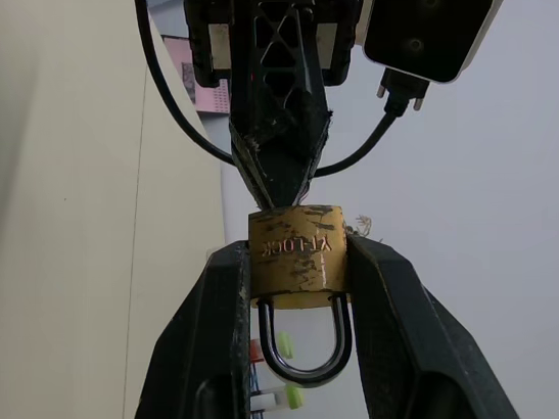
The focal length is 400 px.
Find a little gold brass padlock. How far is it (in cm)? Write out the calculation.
Location: (297, 242)
Endpoints: (296, 207), (300, 308)
Size in the image = sqrt((300 - 296)^2 + (308 - 207)^2) = 101 px
Actual size ≈ 2.5 cm
Distance from the camera = focal length * actual size / size in the image = 400 * 2.5 / 101 = 9.9 cm
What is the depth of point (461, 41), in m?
0.151
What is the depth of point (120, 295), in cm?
37.7
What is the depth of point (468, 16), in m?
0.145
